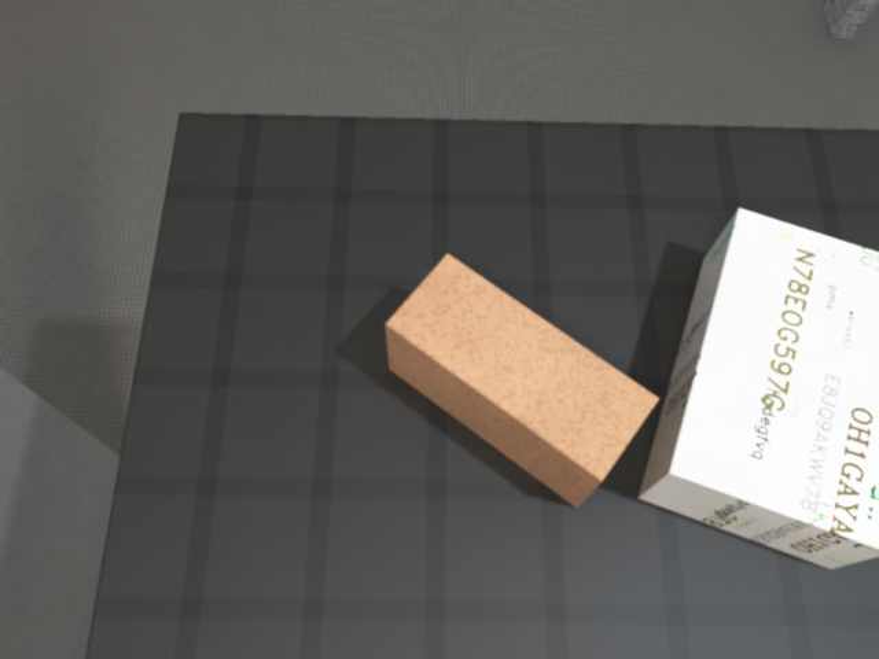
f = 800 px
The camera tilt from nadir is 23°.
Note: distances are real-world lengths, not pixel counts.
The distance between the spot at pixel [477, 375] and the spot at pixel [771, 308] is 14 centimeters.
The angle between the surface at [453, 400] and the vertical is 0°.
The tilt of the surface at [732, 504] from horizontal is 90°.
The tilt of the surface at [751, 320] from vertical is 90°.
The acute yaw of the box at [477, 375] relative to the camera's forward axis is 56°.
